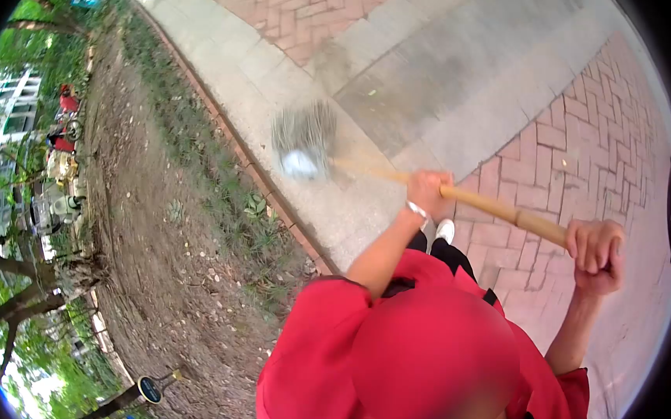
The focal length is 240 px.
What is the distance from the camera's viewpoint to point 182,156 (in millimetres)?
1485

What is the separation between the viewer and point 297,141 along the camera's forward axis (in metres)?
1.081

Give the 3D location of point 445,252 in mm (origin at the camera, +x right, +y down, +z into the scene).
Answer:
(450, 175, 902)

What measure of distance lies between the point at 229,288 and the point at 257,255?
14.93 inches

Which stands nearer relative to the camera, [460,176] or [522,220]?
[522,220]

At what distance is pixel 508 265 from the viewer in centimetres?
106.7

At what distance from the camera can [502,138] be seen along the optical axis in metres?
1.000

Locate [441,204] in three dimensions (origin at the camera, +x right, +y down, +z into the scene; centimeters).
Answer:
(19.9, -0.9, 42.1)

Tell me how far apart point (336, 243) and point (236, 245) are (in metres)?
0.633

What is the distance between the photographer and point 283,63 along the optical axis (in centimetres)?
127.1

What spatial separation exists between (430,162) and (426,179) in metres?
0.793

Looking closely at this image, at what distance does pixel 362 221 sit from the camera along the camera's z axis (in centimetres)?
127.9

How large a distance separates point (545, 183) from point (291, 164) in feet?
4.578

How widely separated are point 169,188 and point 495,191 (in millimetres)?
2205

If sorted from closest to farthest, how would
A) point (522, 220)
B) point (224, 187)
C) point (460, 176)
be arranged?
point (522, 220) → point (460, 176) → point (224, 187)

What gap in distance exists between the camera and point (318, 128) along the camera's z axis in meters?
1.039

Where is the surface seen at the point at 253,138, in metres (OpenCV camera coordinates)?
(-0.512, -0.450, 1.409)

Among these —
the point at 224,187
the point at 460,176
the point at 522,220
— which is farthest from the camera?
the point at 224,187

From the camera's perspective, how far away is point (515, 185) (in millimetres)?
1008

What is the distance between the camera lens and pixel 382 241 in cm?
43.1

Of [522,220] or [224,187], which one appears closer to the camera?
[522,220]

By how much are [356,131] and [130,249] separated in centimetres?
235.0

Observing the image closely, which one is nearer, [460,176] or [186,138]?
[460,176]
